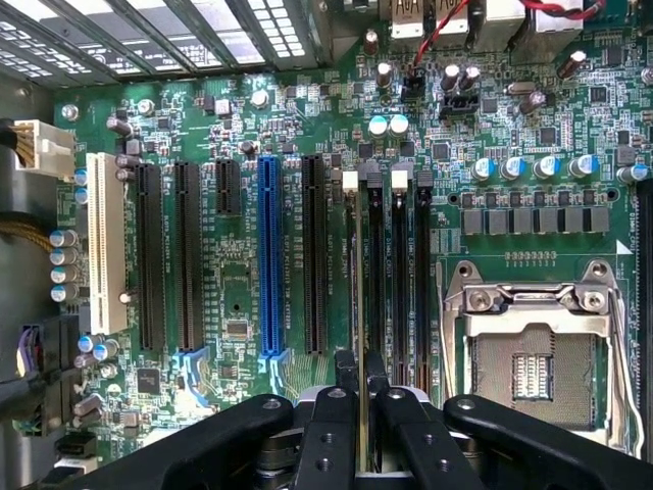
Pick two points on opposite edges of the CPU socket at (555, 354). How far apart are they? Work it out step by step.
Physical size ≈ 7.6 cm
Endpoints: (442, 356), (626, 353)
Size in the image = sqrt((626 - 442)^2 + (356 - 353)^2) = 184 px
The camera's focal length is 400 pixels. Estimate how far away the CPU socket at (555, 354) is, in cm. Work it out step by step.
Depth = focal length * physical size / size in the image = 400 * 7.6 / 184 = 16.5 cm
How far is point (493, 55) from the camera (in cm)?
17.7
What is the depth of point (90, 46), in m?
0.17
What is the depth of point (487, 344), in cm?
17.6
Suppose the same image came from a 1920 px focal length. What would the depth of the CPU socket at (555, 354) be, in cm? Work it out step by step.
Depth = focal length * physical size / size in the image = 1920 * 7.6 / 184 = 79.3 cm
